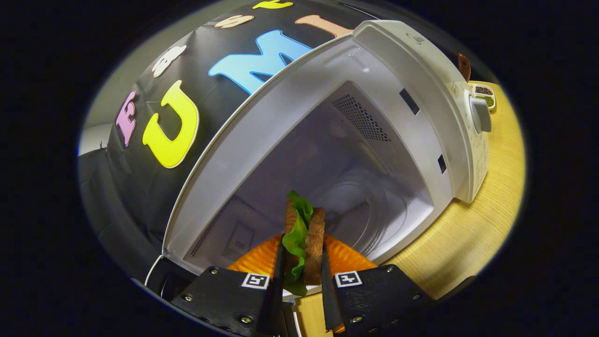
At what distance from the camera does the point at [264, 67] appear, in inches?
14.0 inches.

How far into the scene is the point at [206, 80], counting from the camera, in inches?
13.7 inches.

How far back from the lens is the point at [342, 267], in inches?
3.0 inches.

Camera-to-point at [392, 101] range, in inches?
2.9 inches.

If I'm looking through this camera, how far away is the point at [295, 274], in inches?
3.3 inches.

